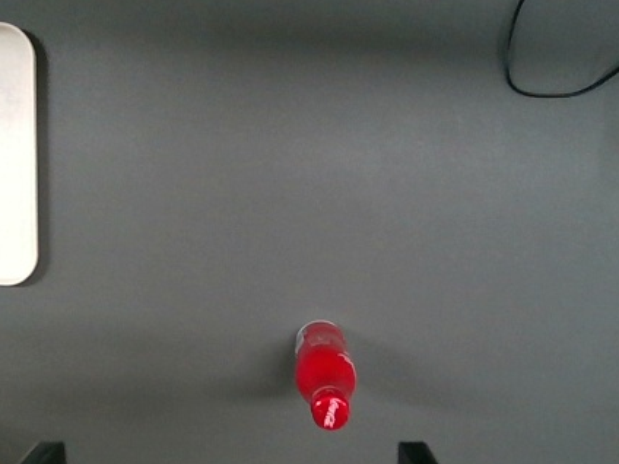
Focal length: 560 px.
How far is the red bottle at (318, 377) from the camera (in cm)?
47.7
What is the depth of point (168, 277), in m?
0.593
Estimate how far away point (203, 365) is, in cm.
60.3
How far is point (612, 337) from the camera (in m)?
0.577
